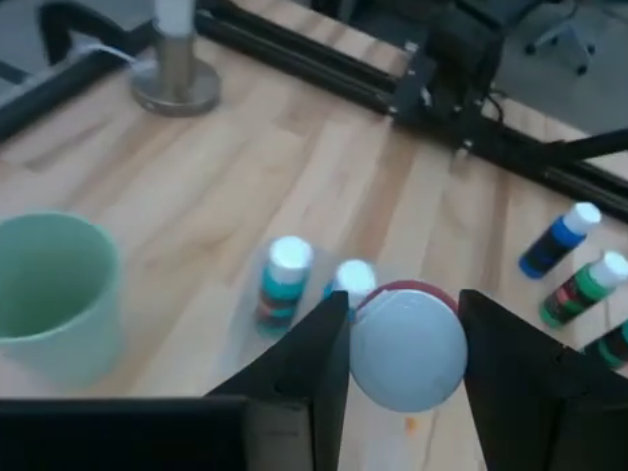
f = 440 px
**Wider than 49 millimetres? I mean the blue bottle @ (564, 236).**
no

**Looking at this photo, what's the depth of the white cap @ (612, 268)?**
Maybe 381 millimetres.

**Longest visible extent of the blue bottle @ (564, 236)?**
102 millimetres or so.

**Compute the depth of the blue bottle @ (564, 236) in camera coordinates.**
Looks like 432 millimetres.

